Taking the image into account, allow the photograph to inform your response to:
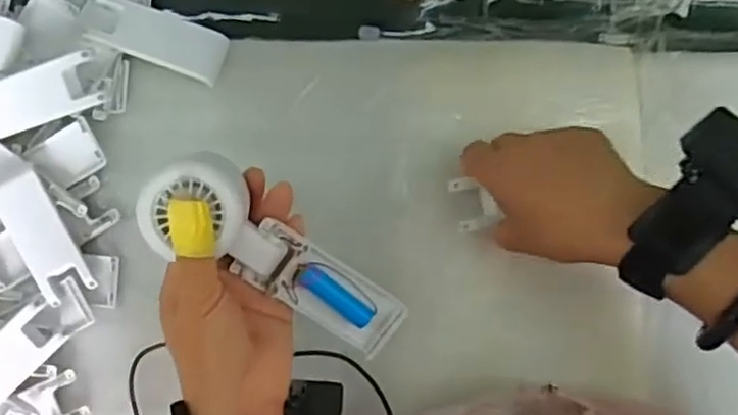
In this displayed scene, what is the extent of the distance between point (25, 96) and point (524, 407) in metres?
0.395

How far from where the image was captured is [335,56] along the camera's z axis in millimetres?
544

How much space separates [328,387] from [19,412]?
248 mm

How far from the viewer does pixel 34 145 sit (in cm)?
50.5

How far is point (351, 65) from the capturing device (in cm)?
54.4

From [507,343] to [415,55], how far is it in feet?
0.745

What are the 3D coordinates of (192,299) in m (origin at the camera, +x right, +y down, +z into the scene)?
(-0.091, 0.047, 0.357)

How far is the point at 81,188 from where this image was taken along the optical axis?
510 mm

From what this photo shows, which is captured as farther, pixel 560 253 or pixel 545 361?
pixel 545 361

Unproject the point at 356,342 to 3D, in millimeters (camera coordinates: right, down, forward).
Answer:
(-8, 81, 429)

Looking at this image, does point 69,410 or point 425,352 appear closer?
point 69,410

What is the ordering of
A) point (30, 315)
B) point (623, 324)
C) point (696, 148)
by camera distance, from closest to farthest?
point (696, 148)
point (30, 315)
point (623, 324)

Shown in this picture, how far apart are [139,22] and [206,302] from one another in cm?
25.4

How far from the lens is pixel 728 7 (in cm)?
56.2

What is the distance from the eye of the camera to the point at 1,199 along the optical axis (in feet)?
1.581

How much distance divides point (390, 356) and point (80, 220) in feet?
0.841

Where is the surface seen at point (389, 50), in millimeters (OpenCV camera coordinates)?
(13, -115, 540)

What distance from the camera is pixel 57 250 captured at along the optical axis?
0.489 meters

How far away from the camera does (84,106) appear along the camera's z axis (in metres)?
0.477

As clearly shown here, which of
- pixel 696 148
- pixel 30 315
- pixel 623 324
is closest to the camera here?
pixel 696 148

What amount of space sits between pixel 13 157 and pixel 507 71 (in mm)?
367

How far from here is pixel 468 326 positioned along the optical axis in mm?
566

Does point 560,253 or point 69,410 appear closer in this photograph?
point 560,253
